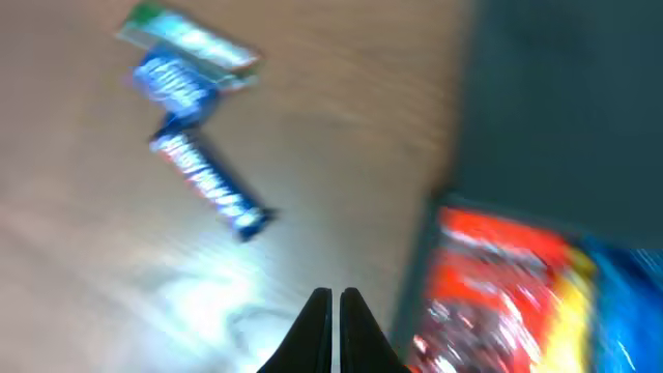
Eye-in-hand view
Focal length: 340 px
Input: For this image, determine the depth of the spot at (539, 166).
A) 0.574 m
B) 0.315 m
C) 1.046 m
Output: B
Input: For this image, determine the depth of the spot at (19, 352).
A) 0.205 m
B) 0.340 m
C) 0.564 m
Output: B
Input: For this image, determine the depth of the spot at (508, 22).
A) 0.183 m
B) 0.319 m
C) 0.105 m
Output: B
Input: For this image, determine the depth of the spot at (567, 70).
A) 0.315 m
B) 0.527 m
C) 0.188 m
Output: A
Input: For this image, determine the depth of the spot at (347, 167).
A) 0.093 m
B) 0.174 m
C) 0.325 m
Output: C
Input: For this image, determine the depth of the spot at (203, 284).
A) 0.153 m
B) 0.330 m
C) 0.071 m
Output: B
